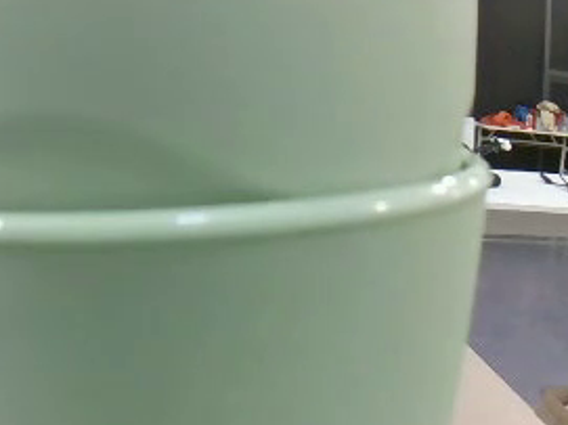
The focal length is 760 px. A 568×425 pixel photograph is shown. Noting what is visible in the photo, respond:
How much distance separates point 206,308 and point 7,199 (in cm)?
2.0

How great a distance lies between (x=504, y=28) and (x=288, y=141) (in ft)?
20.37

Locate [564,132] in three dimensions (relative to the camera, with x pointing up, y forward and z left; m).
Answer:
(0.687, 5.912, -2.337)

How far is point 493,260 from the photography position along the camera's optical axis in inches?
196.65

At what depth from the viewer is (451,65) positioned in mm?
72

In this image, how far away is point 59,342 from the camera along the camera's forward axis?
62mm

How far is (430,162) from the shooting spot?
0.07 metres

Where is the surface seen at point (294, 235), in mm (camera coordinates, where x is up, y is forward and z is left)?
(-2, 63, -1)

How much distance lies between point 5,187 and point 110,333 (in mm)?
16

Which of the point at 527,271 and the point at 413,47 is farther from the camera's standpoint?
the point at 527,271

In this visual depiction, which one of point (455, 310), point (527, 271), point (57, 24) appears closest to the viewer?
point (57, 24)

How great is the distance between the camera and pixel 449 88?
7.3cm

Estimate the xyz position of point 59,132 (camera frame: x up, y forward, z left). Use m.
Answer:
(0.007, 0.060, 0.018)

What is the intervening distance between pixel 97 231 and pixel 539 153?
20.768 feet

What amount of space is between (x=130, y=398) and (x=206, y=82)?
0.093 feet

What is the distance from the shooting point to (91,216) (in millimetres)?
61

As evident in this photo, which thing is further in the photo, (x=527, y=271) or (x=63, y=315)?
(x=527, y=271)

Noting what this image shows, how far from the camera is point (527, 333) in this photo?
361.5 centimetres

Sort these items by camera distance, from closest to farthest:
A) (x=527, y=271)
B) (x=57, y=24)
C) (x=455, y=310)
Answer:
1. (x=57, y=24)
2. (x=455, y=310)
3. (x=527, y=271)

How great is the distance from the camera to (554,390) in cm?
237.8

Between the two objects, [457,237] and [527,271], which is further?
[527,271]

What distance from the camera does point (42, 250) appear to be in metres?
0.06
